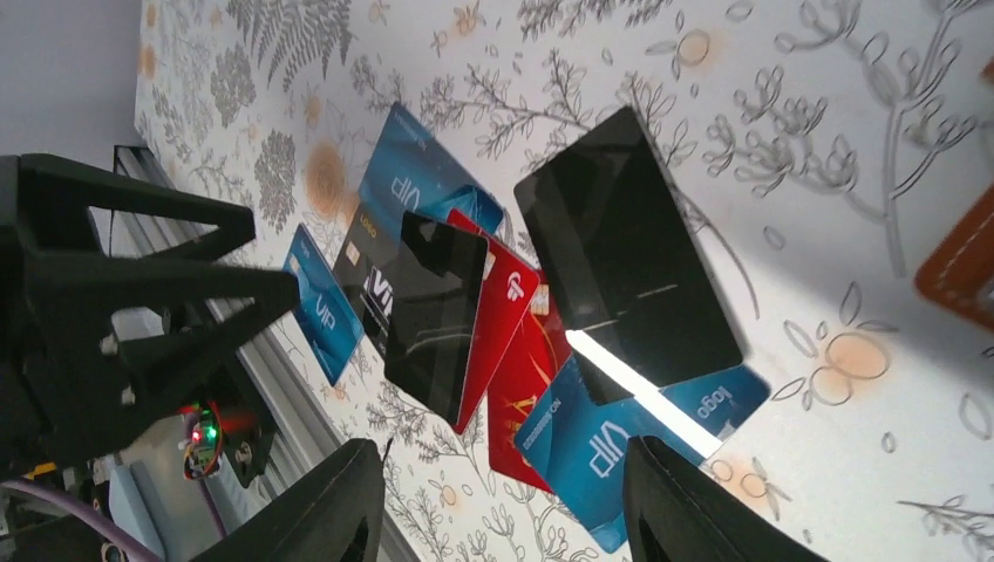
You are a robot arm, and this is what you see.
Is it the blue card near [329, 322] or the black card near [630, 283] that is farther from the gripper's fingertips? blue card
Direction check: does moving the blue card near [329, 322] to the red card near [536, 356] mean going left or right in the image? right
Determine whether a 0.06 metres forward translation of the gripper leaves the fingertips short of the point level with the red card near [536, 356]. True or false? true
